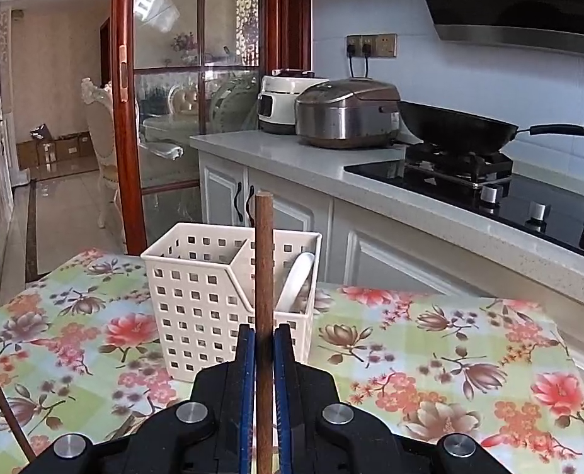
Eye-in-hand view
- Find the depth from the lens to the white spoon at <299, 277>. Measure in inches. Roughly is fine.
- Depth: 14 in.
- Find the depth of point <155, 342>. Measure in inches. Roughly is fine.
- Depth: 17 in.
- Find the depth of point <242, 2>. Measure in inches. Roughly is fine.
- Depth: 60 in.
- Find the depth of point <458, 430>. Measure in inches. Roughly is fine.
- Depth: 13 in.
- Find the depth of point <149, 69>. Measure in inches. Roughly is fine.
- Depth: 55 in.
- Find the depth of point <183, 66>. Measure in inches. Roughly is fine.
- Depth: 58 in.
